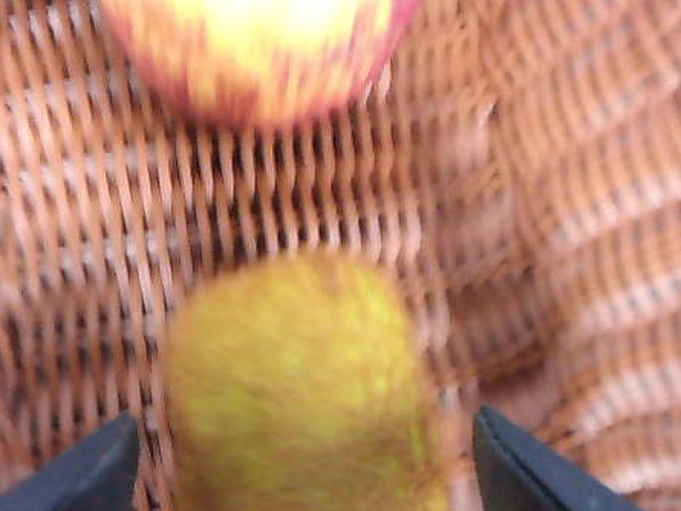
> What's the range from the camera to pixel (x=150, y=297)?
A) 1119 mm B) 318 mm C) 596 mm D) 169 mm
D
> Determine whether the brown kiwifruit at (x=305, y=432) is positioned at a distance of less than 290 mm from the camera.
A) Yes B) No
A
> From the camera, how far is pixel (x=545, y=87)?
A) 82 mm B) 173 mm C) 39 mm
B
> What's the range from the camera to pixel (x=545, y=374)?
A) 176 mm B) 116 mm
A
